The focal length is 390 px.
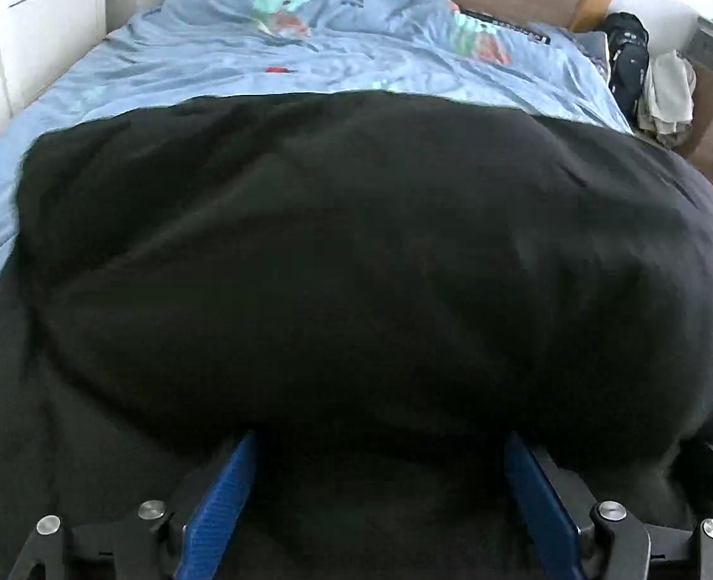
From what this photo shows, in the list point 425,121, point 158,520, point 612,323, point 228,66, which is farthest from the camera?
point 228,66

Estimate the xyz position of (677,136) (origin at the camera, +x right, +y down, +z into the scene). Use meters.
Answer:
(1.238, -0.648, 1.057)

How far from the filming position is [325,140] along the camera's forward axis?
0.107 m

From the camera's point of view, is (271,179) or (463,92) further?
(463,92)

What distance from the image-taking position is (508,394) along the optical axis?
9.4cm

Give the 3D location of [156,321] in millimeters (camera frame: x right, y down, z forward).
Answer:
(-58, 8, 102)

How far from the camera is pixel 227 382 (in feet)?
0.327

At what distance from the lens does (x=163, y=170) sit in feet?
0.369

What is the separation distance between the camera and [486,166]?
10.5 cm

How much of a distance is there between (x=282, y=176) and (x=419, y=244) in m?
0.042

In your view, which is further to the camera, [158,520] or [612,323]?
[612,323]

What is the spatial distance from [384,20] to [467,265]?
3.315ft

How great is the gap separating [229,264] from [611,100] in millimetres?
1251

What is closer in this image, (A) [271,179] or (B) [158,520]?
(B) [158,520]

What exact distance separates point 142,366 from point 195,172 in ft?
0.202

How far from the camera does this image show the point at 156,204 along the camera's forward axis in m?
0.112

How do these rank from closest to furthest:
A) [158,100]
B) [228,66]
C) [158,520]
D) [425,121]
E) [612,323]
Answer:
[158,520]
[612,323]
[425,121]
[158,100]
[228,66]

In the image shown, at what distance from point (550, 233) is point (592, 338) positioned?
0.031 m

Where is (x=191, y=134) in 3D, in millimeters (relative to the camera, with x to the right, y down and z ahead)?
(-55, -52, 114)

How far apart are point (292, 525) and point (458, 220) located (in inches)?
3.82

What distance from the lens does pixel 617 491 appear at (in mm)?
97

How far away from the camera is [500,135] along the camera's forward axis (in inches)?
4.40

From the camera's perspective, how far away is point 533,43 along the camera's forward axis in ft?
2.822
